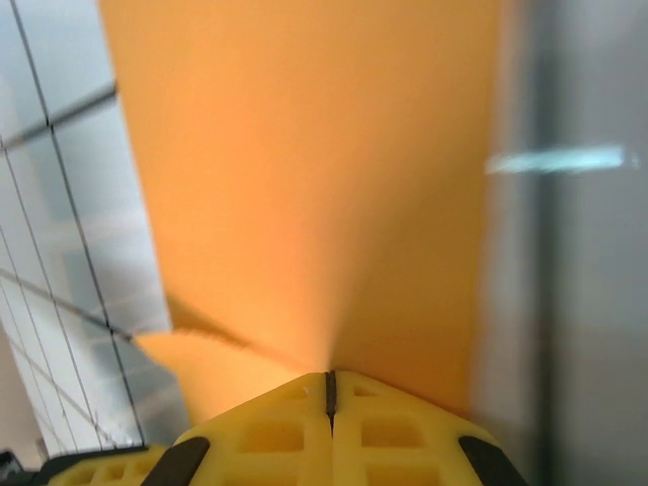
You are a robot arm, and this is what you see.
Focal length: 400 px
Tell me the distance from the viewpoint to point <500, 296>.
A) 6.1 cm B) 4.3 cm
A)
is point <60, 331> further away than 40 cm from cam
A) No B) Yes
A)
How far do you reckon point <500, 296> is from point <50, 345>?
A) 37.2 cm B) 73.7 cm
A)
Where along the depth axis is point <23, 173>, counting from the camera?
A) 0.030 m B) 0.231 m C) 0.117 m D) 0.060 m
B)
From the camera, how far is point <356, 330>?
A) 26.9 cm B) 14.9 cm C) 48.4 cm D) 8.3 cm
D)
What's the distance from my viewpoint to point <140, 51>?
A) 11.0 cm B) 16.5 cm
A)
